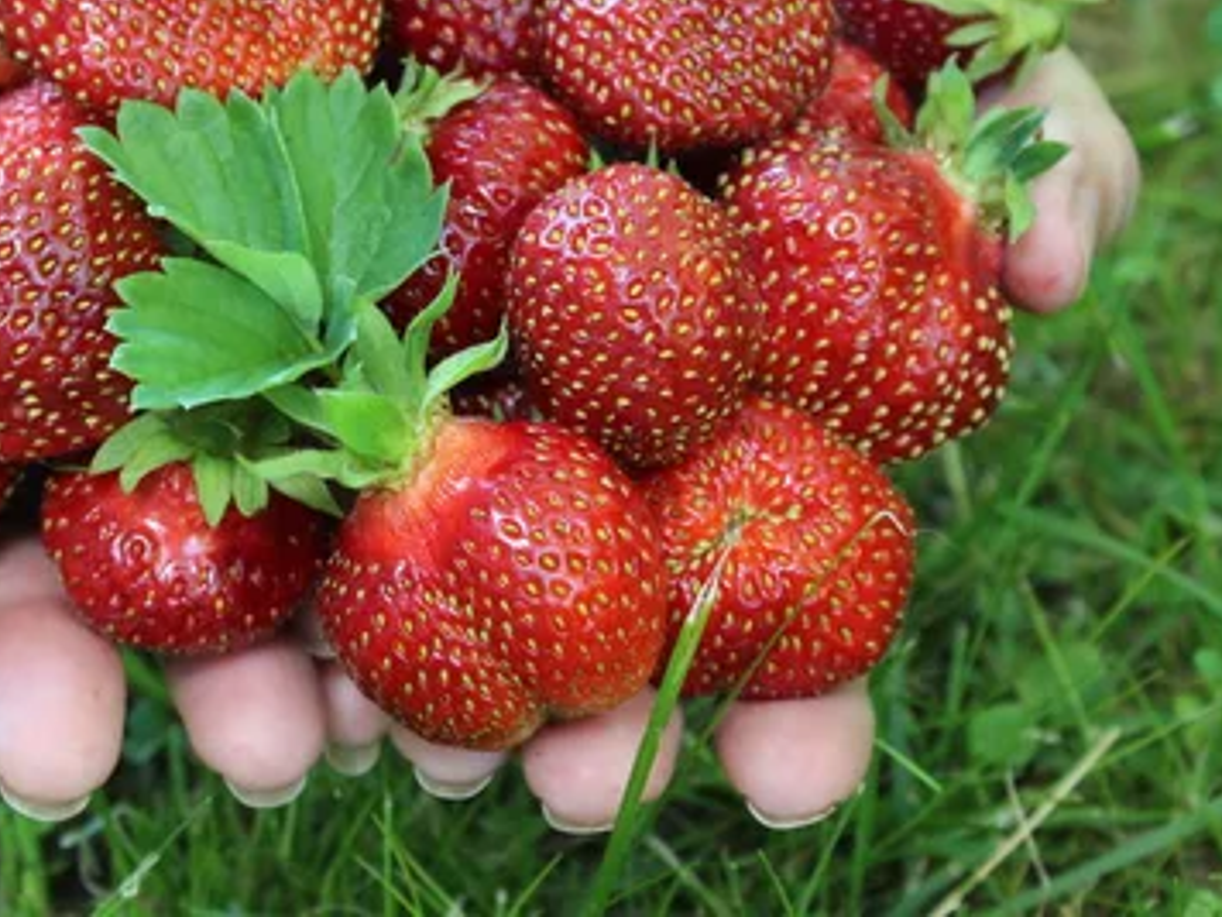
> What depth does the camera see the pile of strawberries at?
about 14.3 in
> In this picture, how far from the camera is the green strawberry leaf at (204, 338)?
about 14.0 in
